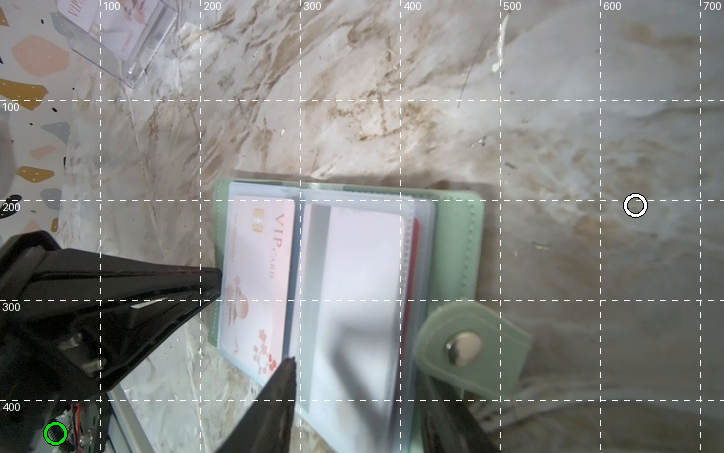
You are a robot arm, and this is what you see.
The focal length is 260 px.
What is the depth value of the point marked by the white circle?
The range from the camera to the point marked by the white circle is 7.3 centimeters.
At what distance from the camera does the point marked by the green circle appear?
The point marked by the green circle is at a depth of 33.4 centimeters.
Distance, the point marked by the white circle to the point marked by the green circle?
Taking depth into account, the point marked by the white circle and the point marked by the green circle are 60.2 centimeters apart.
